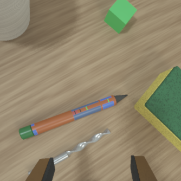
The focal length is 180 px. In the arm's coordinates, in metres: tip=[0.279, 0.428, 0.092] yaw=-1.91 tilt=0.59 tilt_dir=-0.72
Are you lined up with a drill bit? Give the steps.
Drill bit: at (77, 148)
Spot straight below the gripper: (77, 144)
Offset right in the image ~ 0.000 m
Offset up in the image ~ -0.003 m
Image right, in the arm's axes = (cos(yaw), sin(yaw)) = (cos(-1.91), sin(-1.91)) = (-0.333, -0.943)
Image up, in the arm's axes = (-sin(yaw), cos(yaw)) = (0.943, -0.333)
Move = offset right * image right + offset up * image up = 0.000 * (-0.333, -0.943) + (-0.003) * (0.943, -0.333) = (-0.003, 0.001) m
Goal = tip + move = (0.279, 0.428) + (-0.003, 0.001) = (0.276, 0.429) m
Distance to move = sqrt((-0.003)**2 + 0.001**2) = 0.003 m
Lined up (within 0.02 m)? 0.003 < 0.02, so yes
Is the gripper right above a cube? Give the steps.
Cube: at (120, 14)
Spot straight below the gripper: (77, 144)
Offset right in the image ~ 0.047 m
Offset up in the image ~ 0.145 m
Image right, in the arm's axes = (cos(yaw), sin(yaw)) = (cos(-1.91), sin(-1.91)) = (-0.333, -0.943)
Image up, in the arm's axes = (-sin(yaw), cos(yaw)) = (0.943, -0.333)
Move = offset right * image right + offset up * image up = 0.047 * (-0.333, -0.943) + 0.145 * (0.943, -0.333) = (0.121, -0.093) m
Goal = tip + move = (0.279, 0.428) + (0.121, -0.093) = (0.400, 0.335) m
Distance to move = sqrt(0.121**2 + (-0.093)**2) = 0.153 m
Lined up (within 0.02 m)? 0.153 >= 0.02, so no
